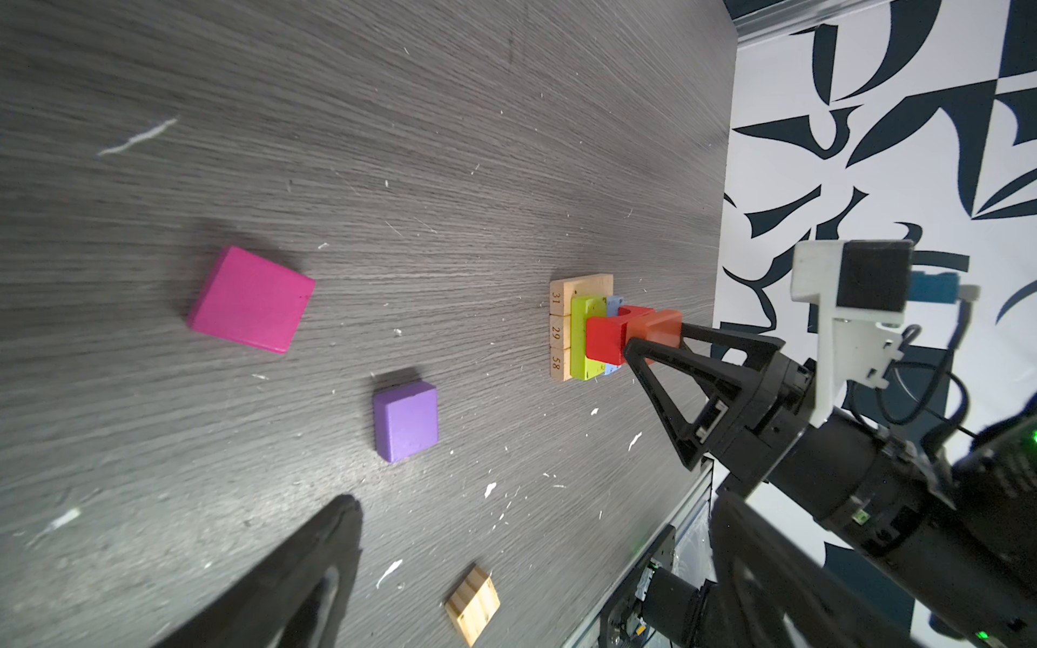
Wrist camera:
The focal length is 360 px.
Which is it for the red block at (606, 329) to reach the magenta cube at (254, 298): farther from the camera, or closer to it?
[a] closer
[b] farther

[a]

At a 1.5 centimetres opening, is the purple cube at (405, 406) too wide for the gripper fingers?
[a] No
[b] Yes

[b]

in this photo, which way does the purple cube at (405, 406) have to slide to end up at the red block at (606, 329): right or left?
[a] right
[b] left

[a]

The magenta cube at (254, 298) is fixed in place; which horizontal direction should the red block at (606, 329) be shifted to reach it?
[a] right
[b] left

[b]

